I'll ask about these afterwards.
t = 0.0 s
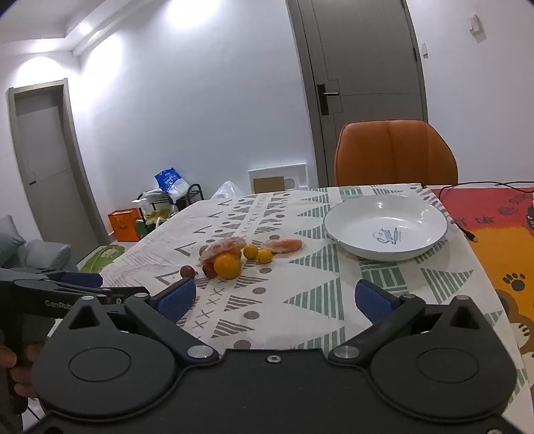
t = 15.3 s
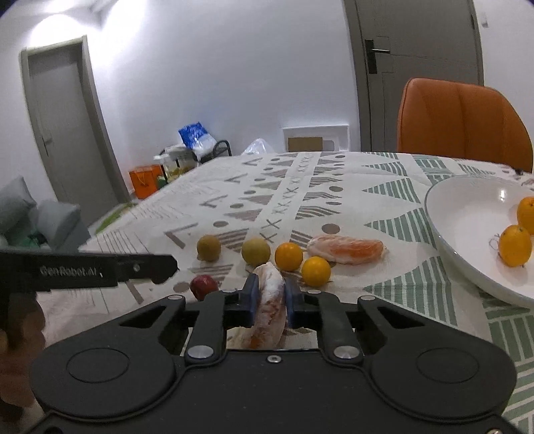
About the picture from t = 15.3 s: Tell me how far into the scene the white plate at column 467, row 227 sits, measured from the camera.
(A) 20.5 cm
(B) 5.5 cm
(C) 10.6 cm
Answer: A
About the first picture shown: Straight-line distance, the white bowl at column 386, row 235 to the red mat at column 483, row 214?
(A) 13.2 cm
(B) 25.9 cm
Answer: B
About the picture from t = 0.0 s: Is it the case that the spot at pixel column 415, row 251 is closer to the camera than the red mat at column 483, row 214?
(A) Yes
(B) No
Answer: A
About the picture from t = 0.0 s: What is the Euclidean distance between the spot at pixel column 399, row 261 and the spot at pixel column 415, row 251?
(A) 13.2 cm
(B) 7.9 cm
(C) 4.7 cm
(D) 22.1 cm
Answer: C
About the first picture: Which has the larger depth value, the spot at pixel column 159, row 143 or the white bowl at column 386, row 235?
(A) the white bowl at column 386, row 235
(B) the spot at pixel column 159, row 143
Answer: B
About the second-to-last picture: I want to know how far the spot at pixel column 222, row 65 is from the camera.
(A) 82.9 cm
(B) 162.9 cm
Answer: B
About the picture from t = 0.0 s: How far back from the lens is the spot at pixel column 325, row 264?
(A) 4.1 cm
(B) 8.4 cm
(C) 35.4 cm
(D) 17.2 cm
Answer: C
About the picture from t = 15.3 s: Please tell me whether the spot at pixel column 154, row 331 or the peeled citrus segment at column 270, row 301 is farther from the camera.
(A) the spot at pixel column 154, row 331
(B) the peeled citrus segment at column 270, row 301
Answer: B
